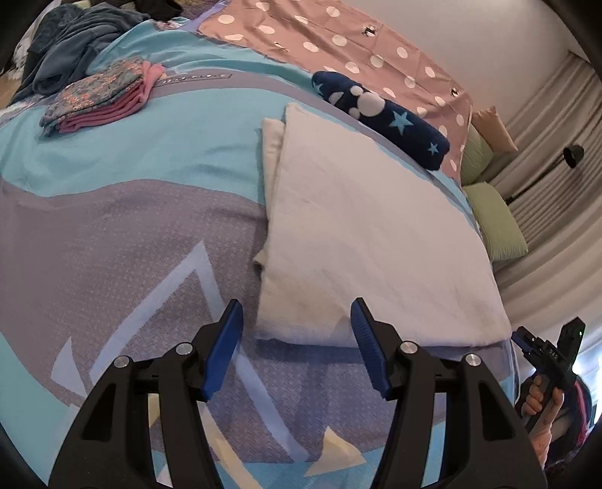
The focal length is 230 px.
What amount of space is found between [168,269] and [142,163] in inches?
4.45

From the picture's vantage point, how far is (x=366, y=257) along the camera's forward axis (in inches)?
6.31

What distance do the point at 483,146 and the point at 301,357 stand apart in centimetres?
164.7

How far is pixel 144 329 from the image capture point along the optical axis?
0.295ft

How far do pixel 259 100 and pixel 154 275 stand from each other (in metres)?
0.269

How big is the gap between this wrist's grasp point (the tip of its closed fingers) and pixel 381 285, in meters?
0.062

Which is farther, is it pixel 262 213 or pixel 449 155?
pixel 449 155

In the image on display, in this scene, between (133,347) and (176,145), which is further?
(176,145)

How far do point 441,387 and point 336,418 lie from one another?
0.224 feet

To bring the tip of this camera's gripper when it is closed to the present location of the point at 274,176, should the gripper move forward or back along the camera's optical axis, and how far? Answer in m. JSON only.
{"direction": "forward", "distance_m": 0.039}

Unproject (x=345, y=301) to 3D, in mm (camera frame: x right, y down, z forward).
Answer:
(28, 33, 132)

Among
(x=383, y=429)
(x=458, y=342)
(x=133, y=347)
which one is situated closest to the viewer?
(x=133, y=347)

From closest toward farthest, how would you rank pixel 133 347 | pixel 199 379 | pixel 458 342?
pixel 199 379 → pixel 133 347 → pixel 458 342

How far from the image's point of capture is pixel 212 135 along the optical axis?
191 mm

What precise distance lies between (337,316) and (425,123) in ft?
1.651

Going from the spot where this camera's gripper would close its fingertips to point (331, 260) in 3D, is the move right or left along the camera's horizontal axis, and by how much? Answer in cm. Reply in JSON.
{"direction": "right", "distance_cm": 2.0}

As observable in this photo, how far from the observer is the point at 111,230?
4.59 inches

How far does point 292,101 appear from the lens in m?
0.300

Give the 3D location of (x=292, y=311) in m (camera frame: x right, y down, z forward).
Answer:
(-0.003, 0.034, 0.116)

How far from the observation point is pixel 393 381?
62 millimetres

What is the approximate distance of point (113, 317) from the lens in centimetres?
8.7

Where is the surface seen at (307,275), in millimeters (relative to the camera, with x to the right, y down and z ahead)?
(5, 17, 129)

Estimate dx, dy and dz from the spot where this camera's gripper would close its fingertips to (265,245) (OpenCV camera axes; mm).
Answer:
(-19, -34, 2)

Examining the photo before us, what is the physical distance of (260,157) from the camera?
0.628ft

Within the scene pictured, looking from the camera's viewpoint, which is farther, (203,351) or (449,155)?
(449,155)

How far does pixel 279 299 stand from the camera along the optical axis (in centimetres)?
11.6

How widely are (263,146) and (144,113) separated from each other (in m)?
0.242
